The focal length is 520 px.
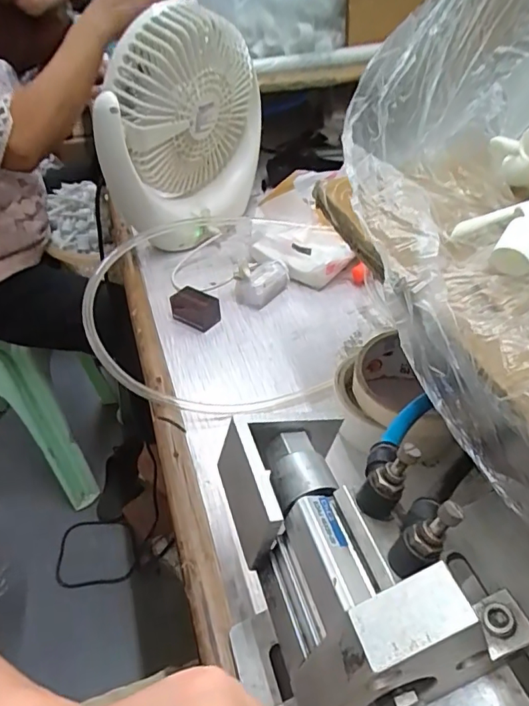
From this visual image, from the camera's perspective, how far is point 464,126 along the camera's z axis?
27.7 centimetres

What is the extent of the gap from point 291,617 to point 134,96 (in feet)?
1.420

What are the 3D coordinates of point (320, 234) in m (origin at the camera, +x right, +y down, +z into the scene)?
(0.054, -0.115, 0.499)

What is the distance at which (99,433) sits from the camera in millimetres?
1413

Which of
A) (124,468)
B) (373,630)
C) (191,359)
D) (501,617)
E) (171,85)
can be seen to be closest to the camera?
(373,630)

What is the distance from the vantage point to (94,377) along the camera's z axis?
136.4 centimetres

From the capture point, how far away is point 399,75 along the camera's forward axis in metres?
0.258

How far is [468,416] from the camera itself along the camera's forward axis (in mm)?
199

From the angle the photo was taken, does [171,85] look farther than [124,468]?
No

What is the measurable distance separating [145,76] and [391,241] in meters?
0.320

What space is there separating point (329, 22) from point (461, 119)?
17.44 inches

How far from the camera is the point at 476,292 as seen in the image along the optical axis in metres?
0.221

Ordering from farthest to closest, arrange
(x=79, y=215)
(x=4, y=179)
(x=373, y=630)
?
(x=79, y=215)
(x=4, y=179)
(x=373, y=630)

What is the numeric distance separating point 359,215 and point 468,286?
0.057 m

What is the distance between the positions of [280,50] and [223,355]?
433 mm

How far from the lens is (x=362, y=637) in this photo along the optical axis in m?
0.163

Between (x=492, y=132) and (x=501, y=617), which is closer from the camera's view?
(x=501, y=617)

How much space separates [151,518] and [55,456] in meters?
0.238

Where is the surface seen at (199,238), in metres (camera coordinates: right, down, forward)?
(-0.069, -0.121, 0.547)

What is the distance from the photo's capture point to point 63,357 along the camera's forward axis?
4.370ft

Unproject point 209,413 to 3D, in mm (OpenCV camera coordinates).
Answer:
(-40, 44, 377)

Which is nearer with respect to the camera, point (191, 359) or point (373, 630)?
point (373, 630)

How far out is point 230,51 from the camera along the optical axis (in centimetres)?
49.4
